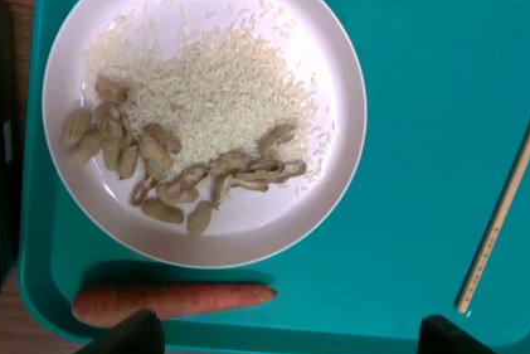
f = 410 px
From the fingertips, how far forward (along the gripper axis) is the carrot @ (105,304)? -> It's 12.4 centimeters.
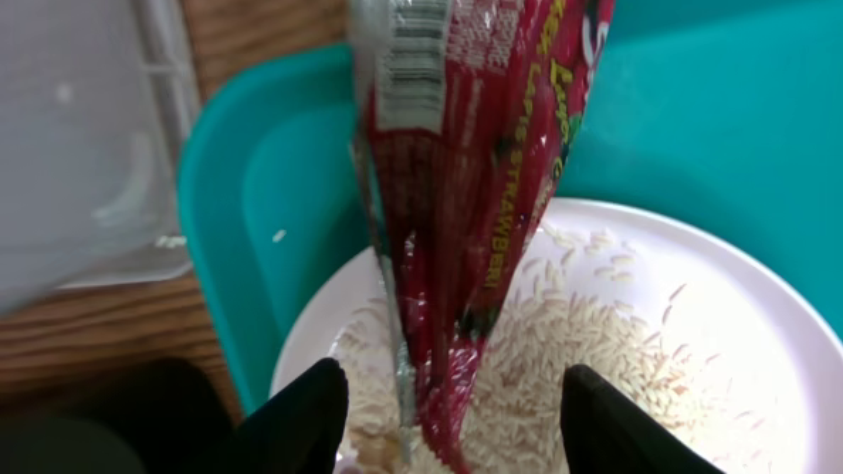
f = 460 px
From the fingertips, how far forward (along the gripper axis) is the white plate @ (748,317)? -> It's 3.4 centimeters.
